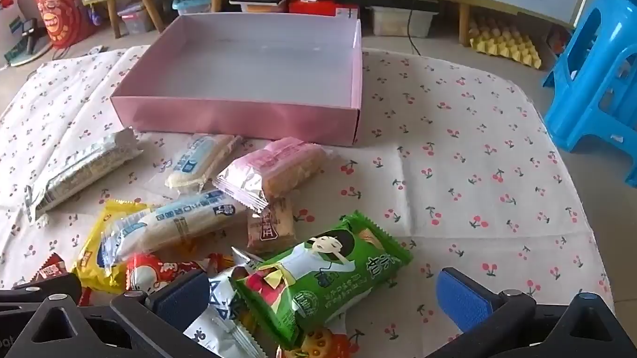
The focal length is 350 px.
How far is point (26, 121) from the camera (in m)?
0.352
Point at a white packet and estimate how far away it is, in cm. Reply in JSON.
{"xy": [204, 157], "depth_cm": 27.3}
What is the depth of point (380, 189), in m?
0.298
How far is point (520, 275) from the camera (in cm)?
24.8
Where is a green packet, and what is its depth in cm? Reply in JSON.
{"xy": [326, 273], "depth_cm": 19.5}
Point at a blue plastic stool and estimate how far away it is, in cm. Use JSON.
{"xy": [609, 58], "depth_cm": 58.1}
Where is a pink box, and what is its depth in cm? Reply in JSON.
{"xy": [251, 75], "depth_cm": 39.3}
